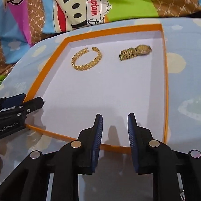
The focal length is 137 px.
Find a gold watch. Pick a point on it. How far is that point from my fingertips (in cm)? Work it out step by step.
Where the fingertips would meet: at (117, 122), depth ≈ 12.9 cm
Gold watch: at (134, 52), depth ≈ 21.6 cm
Ahead = object depth - fingertip depth = 21.6 - 12.9 = 8.7 cm
Right of the fingertips ≈ 2.9 cm
Down from the fingertips ≈ -8.9 cm
Total distance = √(ahead² + right² + down²) = √(8.7² + 2.9² + (-8.9)²) = 12.8 cm
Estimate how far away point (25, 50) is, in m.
0.517
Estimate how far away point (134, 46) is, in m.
0.238
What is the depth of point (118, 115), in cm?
15.9
